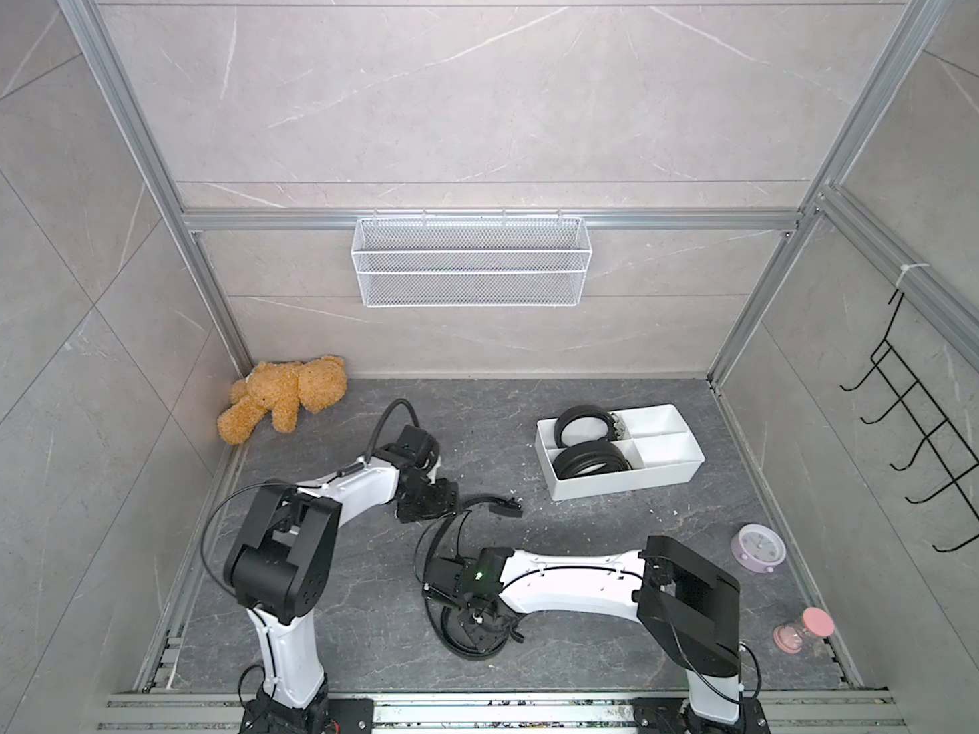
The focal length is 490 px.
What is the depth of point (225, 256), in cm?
100.9
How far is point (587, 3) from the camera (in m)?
0.703
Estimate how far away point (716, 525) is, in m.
0.980
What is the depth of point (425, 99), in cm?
78.7
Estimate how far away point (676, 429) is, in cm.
107.3
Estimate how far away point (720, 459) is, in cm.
108.4
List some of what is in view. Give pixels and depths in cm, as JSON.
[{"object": "black belt with silver buckle", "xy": [577, 412], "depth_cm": 103.0}, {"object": "black belt with dark buckle", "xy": [579, 458], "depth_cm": 93.9}, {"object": "black wire hook rack", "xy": [915, 417], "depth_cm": 72.8}, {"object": "brown teddy bear", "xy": [279, 388], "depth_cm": 107.8}, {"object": "white wire mesh basket", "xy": [393, 269], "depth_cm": 95.6}]
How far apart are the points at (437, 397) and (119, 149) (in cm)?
74.9
